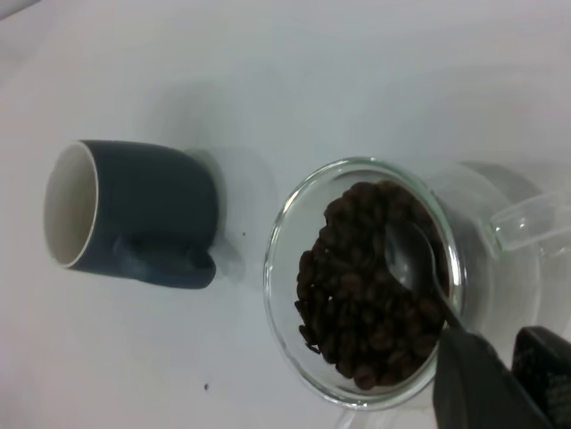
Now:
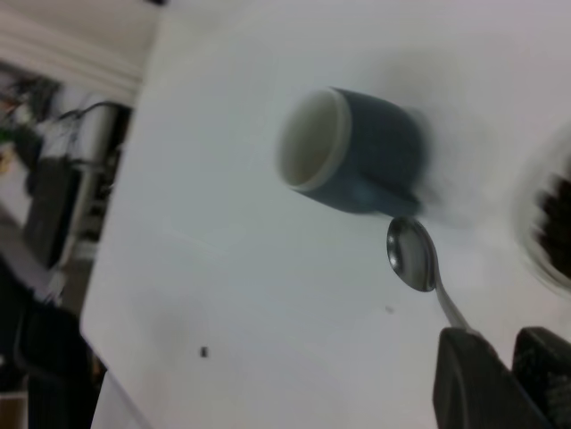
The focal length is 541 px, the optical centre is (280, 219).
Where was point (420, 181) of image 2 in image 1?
[218, 233]
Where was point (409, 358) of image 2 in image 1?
out of view
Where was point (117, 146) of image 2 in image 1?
out of view
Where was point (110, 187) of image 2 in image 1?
out of view
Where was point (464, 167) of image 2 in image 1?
[255, 214]
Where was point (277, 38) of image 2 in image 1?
[74, 77]
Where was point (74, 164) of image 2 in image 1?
out of view
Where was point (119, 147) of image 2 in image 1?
out of view
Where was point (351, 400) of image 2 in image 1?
out of view
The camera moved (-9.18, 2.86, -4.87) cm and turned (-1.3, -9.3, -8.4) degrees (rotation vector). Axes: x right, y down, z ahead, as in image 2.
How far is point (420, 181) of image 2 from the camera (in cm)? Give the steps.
Same point in image 1: (218, 233)
Lens distortion: small
With the camera's turn undone = (218, 233) rotated by (1.3, 9.3, 8.4) degrees = (305, 218)
Shift in x = 305 − 420 = -115 px
Pixels from centre = 305 − 280 = 25 px
Depth = (focal length × move right − pixels from centre × move ahead) / shift = (541 × (-9.18) − 25 × (-4.87)) / (-115) = (-4966.38 − (-121.75)) / (-115) = -4844.63 / (-115) = 42.1 cm
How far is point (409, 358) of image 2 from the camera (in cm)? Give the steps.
Same point in image 1: out of view, so can't triangulate
Depth ≈ 39.9 cm
